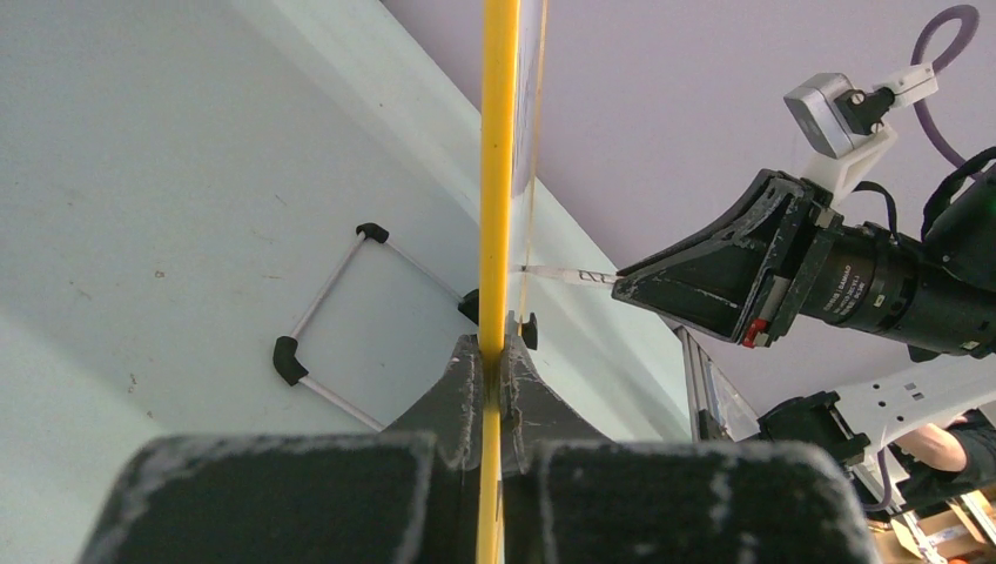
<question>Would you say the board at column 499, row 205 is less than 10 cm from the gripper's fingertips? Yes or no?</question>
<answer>yes</answer>
